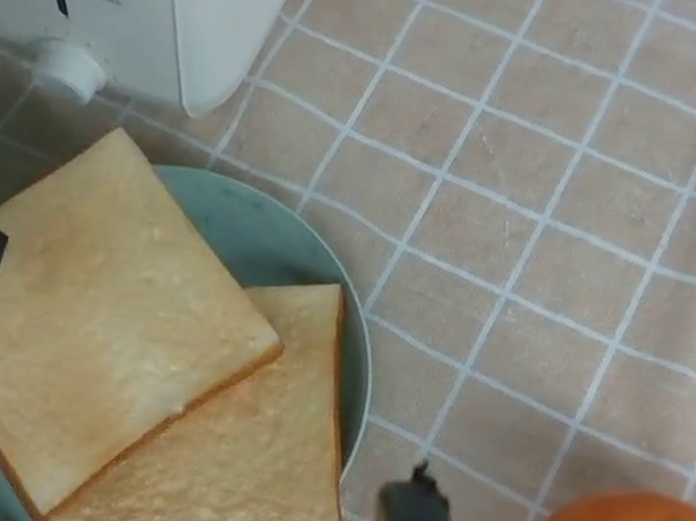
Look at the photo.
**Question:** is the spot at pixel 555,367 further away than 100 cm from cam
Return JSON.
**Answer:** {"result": false}

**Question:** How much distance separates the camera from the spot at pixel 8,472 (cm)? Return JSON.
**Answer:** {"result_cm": 44.2}

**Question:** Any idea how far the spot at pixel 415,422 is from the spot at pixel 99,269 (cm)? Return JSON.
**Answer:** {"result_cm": 14.4}

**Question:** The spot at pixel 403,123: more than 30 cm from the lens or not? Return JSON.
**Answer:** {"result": true}

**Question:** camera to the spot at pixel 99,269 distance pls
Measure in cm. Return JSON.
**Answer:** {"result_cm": 47.9}

